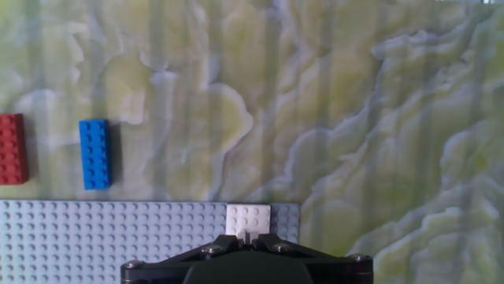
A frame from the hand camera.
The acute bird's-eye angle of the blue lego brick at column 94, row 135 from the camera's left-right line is 90 deg.
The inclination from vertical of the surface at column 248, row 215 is 86 deg.
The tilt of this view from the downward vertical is 10 deg.
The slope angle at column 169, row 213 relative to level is 3 deg.
